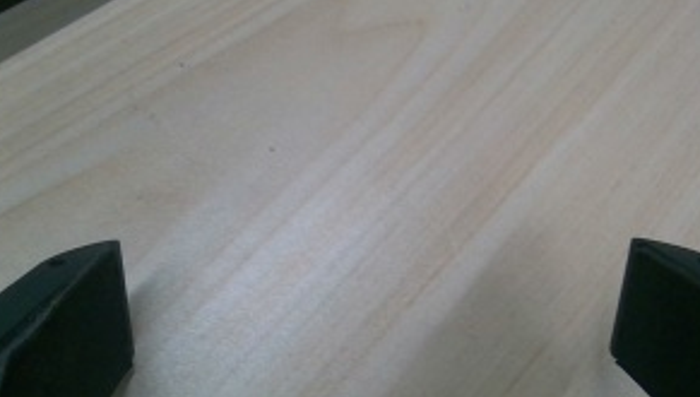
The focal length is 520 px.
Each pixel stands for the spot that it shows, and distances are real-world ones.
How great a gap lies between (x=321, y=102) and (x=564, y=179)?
0.084 metres

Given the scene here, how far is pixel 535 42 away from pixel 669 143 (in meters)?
0.060

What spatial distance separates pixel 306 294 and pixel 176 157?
0.197 feet

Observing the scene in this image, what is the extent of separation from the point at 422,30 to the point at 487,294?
0.104 m

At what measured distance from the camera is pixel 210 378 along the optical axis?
13.0 cm

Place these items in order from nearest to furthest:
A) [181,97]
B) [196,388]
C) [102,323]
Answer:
[102,323] < [196,388] < [181,97]

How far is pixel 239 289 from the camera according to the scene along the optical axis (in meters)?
0.143

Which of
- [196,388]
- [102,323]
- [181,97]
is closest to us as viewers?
[102,323]

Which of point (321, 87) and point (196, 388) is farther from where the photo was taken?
point (321, 87)

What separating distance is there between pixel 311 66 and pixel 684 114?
0.135 m

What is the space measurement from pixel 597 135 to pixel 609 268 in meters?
0.050

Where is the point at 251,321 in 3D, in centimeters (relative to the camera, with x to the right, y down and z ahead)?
(-2.7, 3.3, 13.9)

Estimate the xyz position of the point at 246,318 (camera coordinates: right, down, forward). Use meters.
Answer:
(-0.028, 0.033, 0.139)

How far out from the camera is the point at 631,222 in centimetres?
17.0

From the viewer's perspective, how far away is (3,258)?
0.138 m

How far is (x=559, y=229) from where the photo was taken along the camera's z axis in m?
0.165

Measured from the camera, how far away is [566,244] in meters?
0.163

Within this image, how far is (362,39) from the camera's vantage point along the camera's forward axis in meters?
0.195

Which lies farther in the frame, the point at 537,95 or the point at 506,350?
the point at 537,95

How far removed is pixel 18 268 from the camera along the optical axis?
0.451 ft

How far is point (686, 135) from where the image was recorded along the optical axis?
190mm

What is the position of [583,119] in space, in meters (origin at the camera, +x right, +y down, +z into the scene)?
(0.081, -0.028, 0.189)

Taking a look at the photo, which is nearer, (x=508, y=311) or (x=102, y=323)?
(x=102, y=323)
